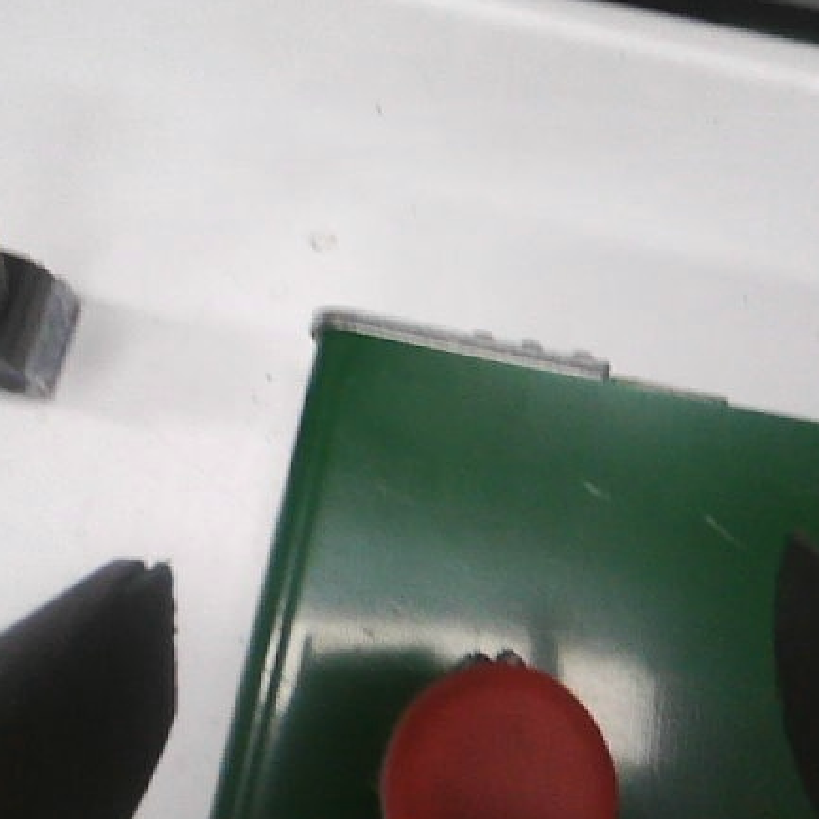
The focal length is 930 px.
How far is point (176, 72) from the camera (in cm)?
34.2
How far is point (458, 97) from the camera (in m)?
0.348
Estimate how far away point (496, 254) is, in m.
0.330
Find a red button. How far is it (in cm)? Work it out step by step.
Pixel: (500, 797)
Edge pixels: (381, 781), (615, 781)
Apparent size = 615 - 381 = 234 px
Real size ~ 4.1 cm
Depth = focal length * real size / apparent size = 930 * 4.1 / 234 = 16.3 cm
